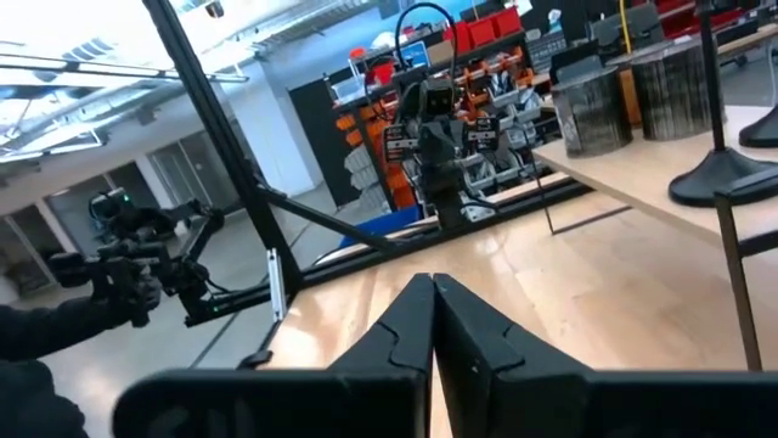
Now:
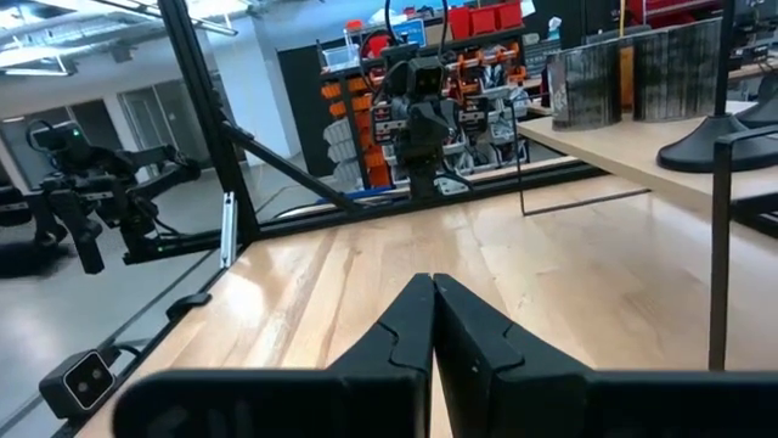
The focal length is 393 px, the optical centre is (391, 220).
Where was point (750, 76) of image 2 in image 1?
[769, 36]
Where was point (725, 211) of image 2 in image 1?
[735, 251]
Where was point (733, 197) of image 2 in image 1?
[741, 238]
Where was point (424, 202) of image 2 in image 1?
[454, 231]
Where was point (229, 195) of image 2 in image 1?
[271, 251]
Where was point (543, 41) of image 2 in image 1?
[546, 35]
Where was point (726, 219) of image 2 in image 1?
[738, 258]
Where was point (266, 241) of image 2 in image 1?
[312, 289]
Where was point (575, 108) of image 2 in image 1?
[586, 137]
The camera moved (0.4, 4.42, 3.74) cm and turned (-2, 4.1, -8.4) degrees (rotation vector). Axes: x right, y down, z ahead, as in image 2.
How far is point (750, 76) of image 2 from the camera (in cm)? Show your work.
In image 1: (769, 36)
Lens distortion: small
Corrected for the turn = (769, 36) rotated by (2, -4.1, 8.4) degrees = (745, 84)
Parallax in y = 84 - 76 = 8 px, too small to triangulate
Depth by eye ≈ 210.7 cm
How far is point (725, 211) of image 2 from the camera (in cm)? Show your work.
In image 1: (735, 251)
Lens distortion: small
Corrected for the turn = (735, 251) rotated by (2, -4.1, 8.4) degrees = (680, 281)
Parallax in y = 281 - 211 = 70 px
Pixels from centre = 281 - 220 = 61 px
Depth = (focal length × move down - pixels from centre × move ahead) / parallax = (393 × 4.42 - 61 × 3.74) / 70 = (1737.06 - 228.14) / 70 = 1508.92 / 70 = 21.6 cm
